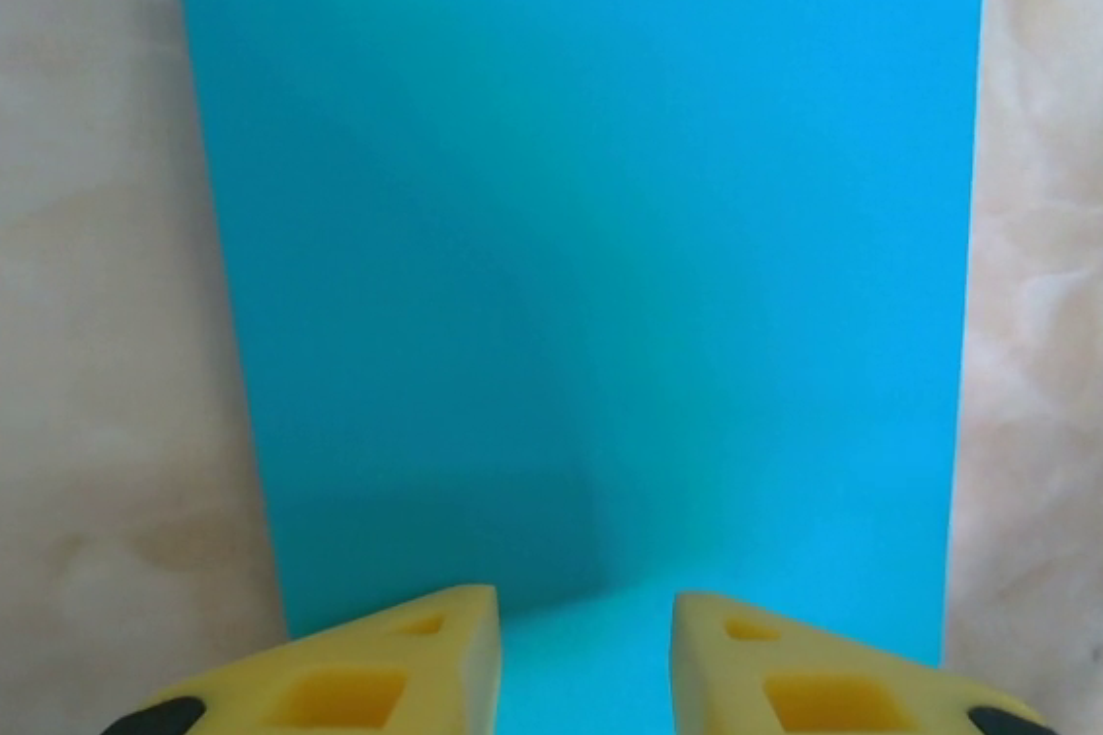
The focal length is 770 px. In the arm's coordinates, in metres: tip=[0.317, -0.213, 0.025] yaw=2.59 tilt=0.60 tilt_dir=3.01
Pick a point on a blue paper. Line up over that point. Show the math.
Blue paper: pixel (591, 153)
Where the gripper would land: (584, 619)
Gap right in the image: about 0.001 m
Gap up in the image: about 0.056 m
Image right, in the arm's axes = (cos(yaw), sin(yaw)) = (cos(2.59), sin(2.59)) = (-0.852, 0.524)
Image up, in the arm's axes = (-sin(yaw), cos(yaw)) = (-0.524, -0.852)
Move = gap right * image right + gap up * image up = 0.001 * (-0.852, 0.524) + 0.056 * (-0.524, -0.852) = (-0.030, -0.047) m
Target = tip + move = (0.317, -0.213) + (-0.030, -0.047) = (0.287, -0.260) m
Distance to move = sqrt((-0.030)^2 + (-0.047)^2) = 0.056 m
Lined up before moving (within 0.02 m)? 0.056 >= 0.02, so no
